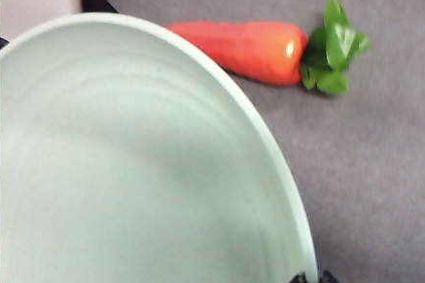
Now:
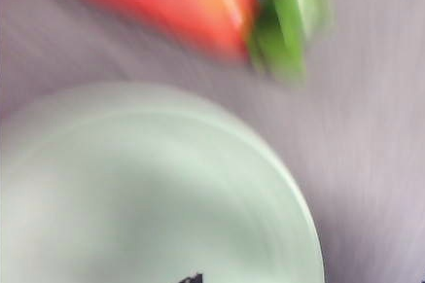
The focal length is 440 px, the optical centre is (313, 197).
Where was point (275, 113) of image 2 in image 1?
[327, 119]
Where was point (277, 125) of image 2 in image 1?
[329, 129]
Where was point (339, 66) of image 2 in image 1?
[376, 75]
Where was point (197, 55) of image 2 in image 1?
[261, 83]
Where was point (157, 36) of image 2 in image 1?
[229, 73]
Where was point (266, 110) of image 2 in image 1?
[319, 118]
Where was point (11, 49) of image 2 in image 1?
hidden
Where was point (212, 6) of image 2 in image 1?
[270, 42]
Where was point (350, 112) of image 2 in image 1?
[388, 111]
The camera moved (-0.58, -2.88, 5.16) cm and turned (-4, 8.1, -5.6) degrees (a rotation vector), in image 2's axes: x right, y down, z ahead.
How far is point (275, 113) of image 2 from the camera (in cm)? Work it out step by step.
Same point in image 1: (327, 119)
Lens distortion: small
Corrected for the turn = (327, 119) rotated by (4, -8.1, 5.6) degrees = (274, 85)
Shift in y = 85 - 113 = -28 px
Pixels from centre = 85 - 197 = -112 px
Depth = (focal length × move down - pixels from centre × move ahead) / shift = (440 × (-2.88) - (-112) × 5.16) / (-28) = (-1267.2 - (-577.92)) / (-28) = -689.28 / (-28) = 24.6 cm
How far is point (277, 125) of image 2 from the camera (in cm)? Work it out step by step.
Same point in image 1: (329, 129)
Lens distortion: small
Corrected for the turn = (329, 129) rotated by (4, -8.1, 5.6) degrees = (275, 96)
Shift in y = 96 - 125 = -29 px
Pixels from centre = 96 - 197 = -101 px
Depth = (focal length × move down - pixels from centre × move ahead) / shift = (440 × (-2.88) - (-101) × 5.16) / (-29) = (-1267.2 - (-521.16)) / (-29) = -746.04 / (-29) = 25.7 cm
